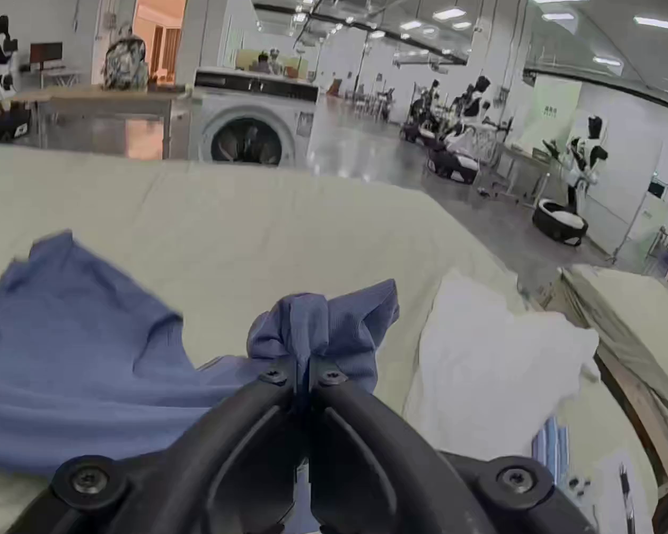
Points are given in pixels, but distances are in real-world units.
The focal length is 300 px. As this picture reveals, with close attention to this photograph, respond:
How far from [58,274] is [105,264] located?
0.260 feet

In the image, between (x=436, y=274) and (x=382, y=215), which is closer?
(x=436, y=274)

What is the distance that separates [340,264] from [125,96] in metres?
1.121

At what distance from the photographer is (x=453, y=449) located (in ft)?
0.850

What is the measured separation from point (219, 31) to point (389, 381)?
6.503 meters

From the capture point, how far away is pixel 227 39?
479.8 cm

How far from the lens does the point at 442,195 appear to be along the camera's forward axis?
3.272m

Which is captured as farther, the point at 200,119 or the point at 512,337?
the point at 200,119

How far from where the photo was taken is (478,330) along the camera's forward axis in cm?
42.7

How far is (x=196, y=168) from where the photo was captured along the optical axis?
747 millimetres

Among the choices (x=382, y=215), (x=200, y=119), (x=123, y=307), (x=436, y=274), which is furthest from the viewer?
(x=200, y=119)

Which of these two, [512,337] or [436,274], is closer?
[512,337]

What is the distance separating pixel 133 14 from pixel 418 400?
7.173m

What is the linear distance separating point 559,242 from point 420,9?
6797mm

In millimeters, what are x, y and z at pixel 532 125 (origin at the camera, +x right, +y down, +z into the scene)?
(3368, -2183, 3955)

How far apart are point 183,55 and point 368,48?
4286 mm

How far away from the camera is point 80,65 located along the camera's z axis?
129.20 inches

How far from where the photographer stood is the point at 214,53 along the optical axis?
4.536 metres

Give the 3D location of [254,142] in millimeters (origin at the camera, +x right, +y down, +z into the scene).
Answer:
(-384, -602, 1341)

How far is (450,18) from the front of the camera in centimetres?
537.6

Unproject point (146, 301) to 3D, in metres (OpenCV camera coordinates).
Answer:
(-0.224, 0.048, 0.316)

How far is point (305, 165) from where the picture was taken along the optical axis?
55.99 inches

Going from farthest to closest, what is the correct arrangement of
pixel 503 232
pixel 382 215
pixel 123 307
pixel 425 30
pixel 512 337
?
pixel 425 30, pixel 503 232, pixel 382 215, pixel 512 337, pixel 123 307
